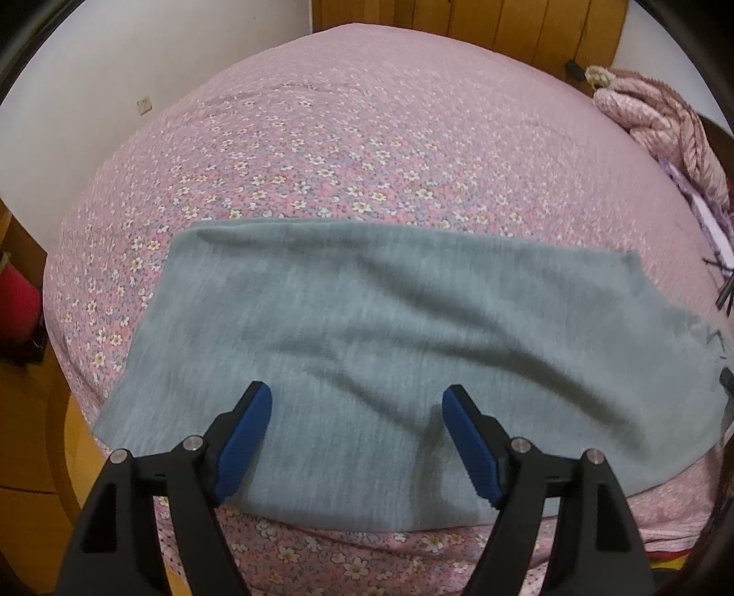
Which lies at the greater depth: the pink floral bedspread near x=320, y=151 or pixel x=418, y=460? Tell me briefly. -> Looks like the pink floral bedspread near x=320, y=151.
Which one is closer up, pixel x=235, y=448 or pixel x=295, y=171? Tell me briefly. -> Pixel x=235, y=448, it seems.
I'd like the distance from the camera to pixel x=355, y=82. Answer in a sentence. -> I'd say 11.4 inches.
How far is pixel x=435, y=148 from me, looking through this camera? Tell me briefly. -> Approximately 8.3 inches.
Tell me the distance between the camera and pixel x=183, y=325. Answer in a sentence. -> Its depth is about 5.0 inches.
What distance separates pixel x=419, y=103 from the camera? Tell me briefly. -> Roughly 10.4 inches.
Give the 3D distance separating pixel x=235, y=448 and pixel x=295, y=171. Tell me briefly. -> Roughly 7.4 inches in a straight line.
